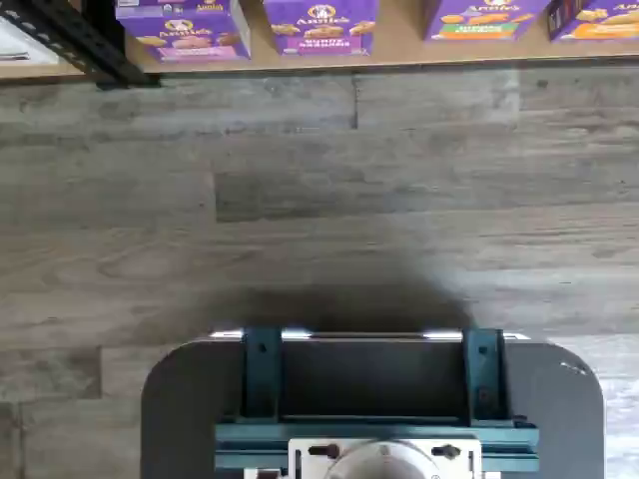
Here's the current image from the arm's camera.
- real distance the point at (x=168, y=455) to the point at (x=36, y=300): 48.6 centimetres
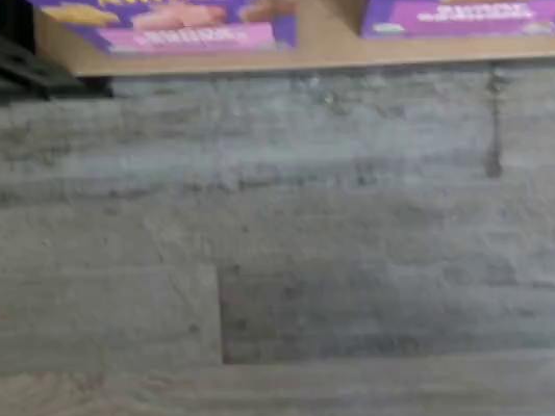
- real distance the point at (x=143, y=386) to the point at (x=519, y=107): 39.0 centimetres
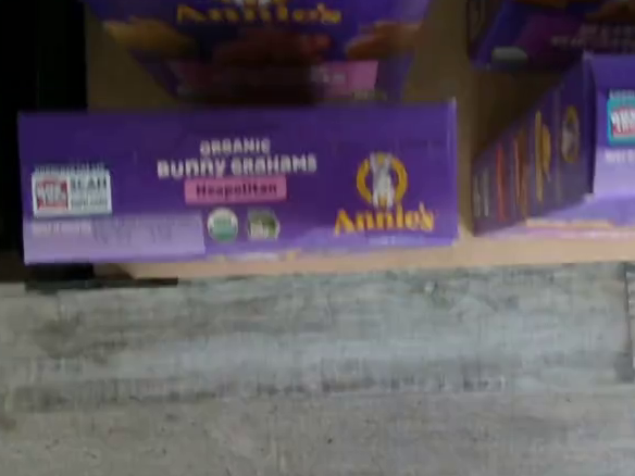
- real distance the point at (x=208, y=176) to the point at (x=173, y=445): 32.3 centimetres
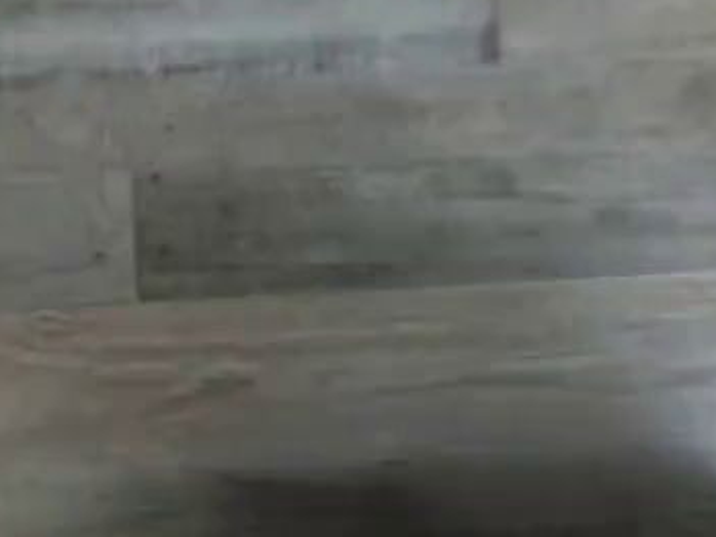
- real distance the point at (x=485, y=138) to the point at (x=448, y=210): 5.2 centimetres
